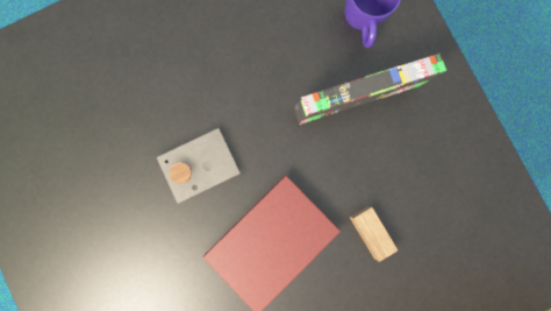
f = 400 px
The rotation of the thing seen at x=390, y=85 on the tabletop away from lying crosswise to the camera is 18°.
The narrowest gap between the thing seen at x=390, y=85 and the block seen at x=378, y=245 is 6.1 inches.
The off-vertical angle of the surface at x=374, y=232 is 90°.
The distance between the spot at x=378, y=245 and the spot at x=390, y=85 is 9.2 inches.
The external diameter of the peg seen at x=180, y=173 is 1.2 inches.
